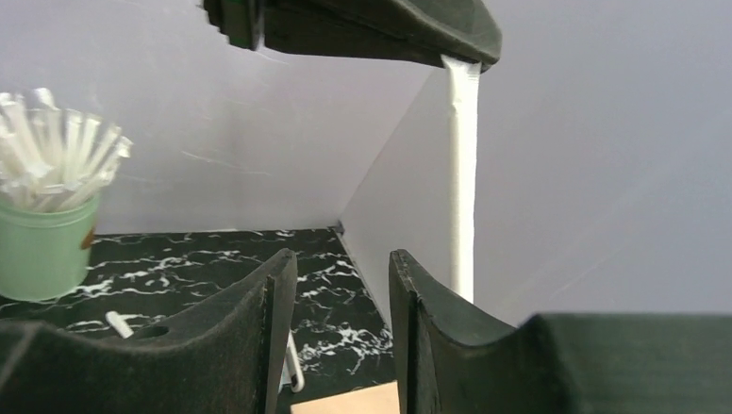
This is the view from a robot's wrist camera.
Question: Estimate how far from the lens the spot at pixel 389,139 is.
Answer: Maybe 81.0 centimeters.

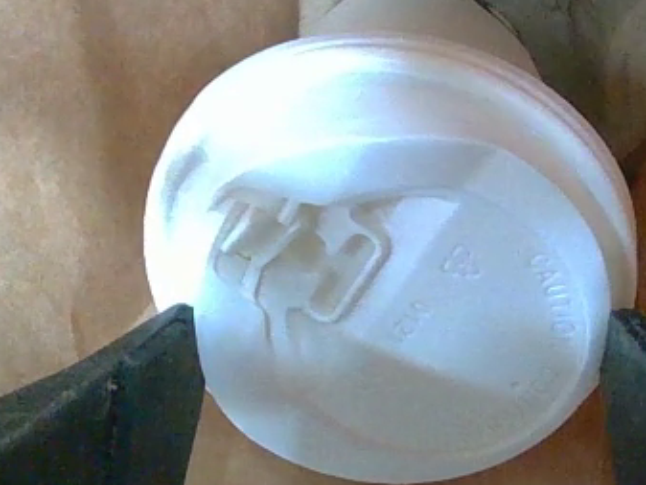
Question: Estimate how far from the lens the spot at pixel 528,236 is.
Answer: Maybe 12.5 centimeters.

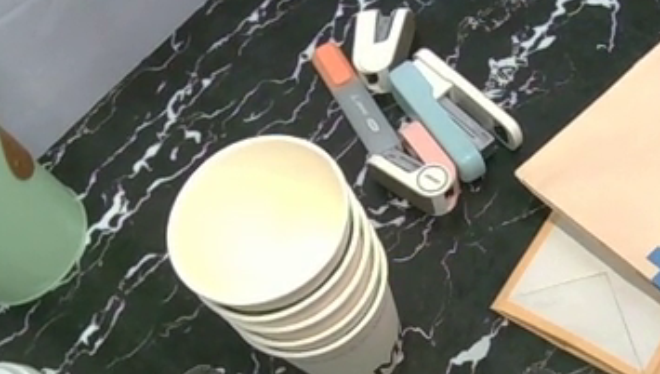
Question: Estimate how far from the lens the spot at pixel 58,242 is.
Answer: Maybe 60.4 centimeters.

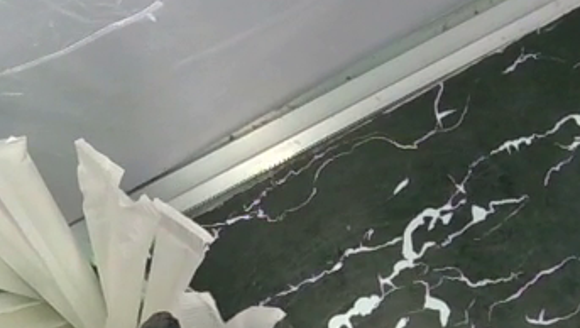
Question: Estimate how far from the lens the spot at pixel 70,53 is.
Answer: Maybe 23.6 centimeters.

